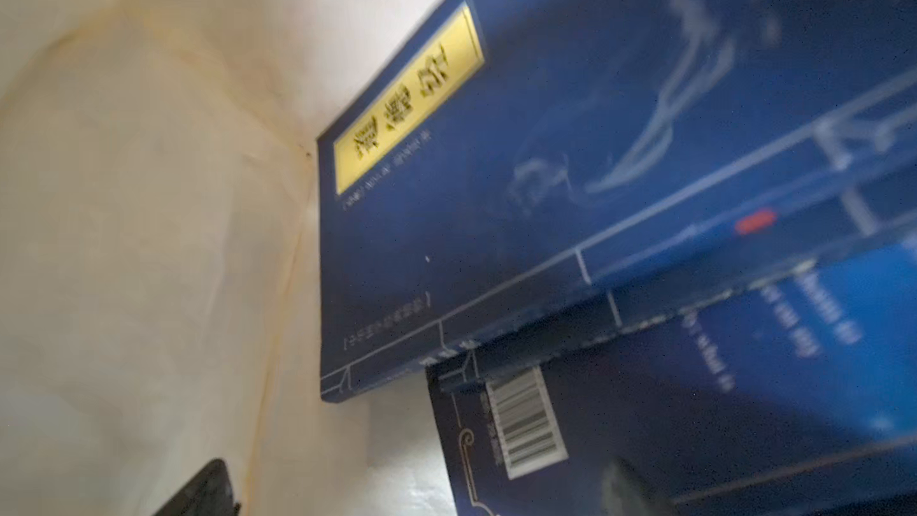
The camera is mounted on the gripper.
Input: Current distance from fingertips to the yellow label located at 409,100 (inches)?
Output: 5.3 inches
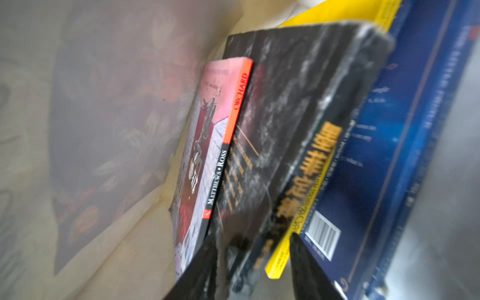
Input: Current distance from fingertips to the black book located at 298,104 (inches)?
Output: 3.0 inches
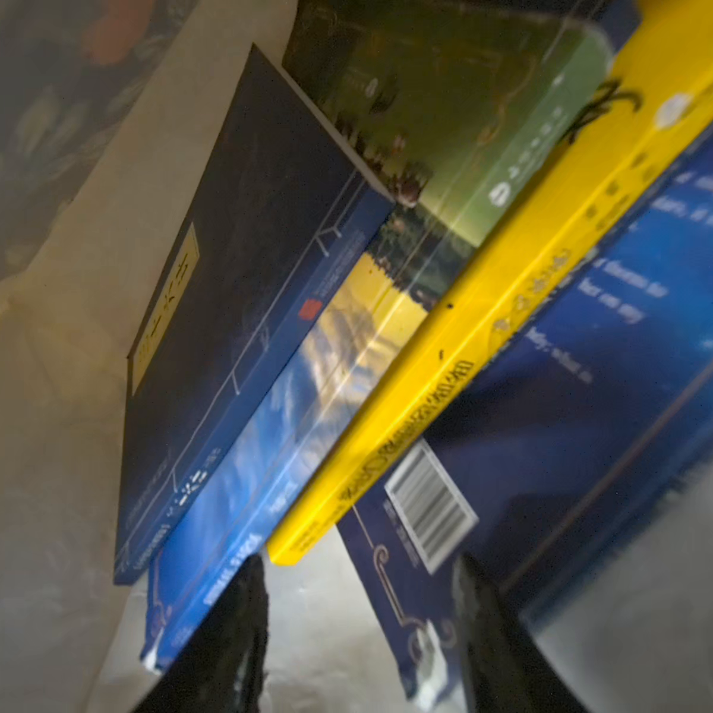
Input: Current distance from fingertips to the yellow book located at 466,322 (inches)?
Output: 2.4 inches
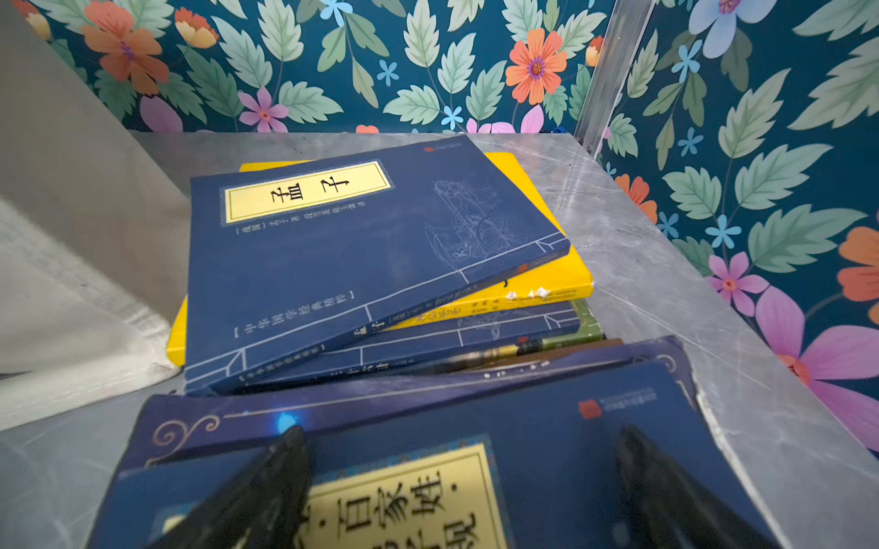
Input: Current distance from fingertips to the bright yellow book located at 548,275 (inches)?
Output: 4.1 inches
